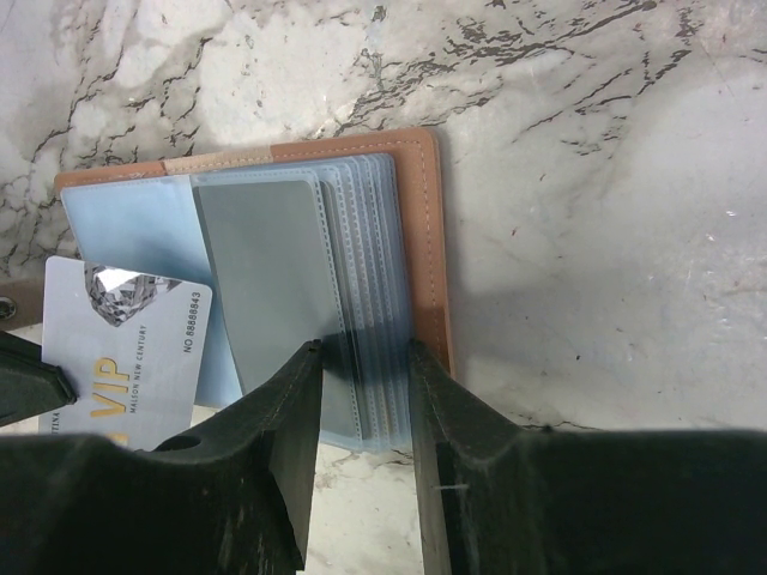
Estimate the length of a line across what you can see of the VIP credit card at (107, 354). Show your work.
Physical size ≈ 5.5 cm
Edge pixels: (43, 343), (198, 371)
Size in pixels = √((198 - 43)² + (371 - 343)²) = 158 px
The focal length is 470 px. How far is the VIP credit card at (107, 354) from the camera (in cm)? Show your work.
Distance = focal length · physical size / size in pixels = 470 · 5.5 / 158 = 16.4 cm
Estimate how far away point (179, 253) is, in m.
0.172
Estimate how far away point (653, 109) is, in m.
0.110
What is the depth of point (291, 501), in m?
0.092
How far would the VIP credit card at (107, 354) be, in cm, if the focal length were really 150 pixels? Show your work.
Distance = focal length · physical size / size in pixels = 150 · 5.5 / 158 = 5.2 cm
